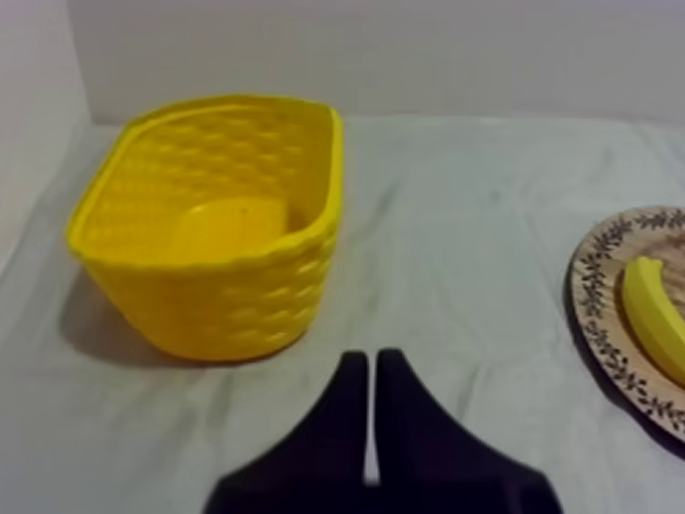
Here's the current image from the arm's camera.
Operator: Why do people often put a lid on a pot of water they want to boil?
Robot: A lid traps heat and steam, so the water comes to a boil faster.
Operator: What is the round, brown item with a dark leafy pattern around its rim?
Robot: It is a plate with a wood-like look.
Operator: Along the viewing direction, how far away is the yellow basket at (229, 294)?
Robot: 325 mm
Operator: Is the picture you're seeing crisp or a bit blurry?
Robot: It is a bit blurry, with soft edges and little fine detail.
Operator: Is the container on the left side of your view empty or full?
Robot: It looks empty.
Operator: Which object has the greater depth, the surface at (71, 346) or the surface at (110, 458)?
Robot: the surface at (71, 346)
